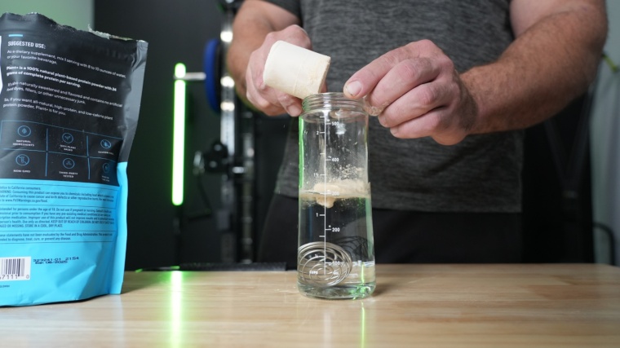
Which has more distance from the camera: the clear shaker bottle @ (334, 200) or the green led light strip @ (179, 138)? The green led light strip is more distant.
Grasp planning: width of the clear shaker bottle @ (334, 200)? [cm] 6.6 cm
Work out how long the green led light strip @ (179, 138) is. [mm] Around 527 mm, longest side.
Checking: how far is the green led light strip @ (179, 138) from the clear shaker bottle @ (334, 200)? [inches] 79.0 in or so.
